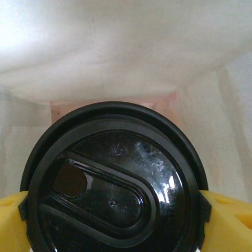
**Question:** Robot, how far up or down in your own frame do you need to shift to line up with the takeout coffee near 113,178? Report lengths in inches.
**Answer:** Up by 0.6 inches.

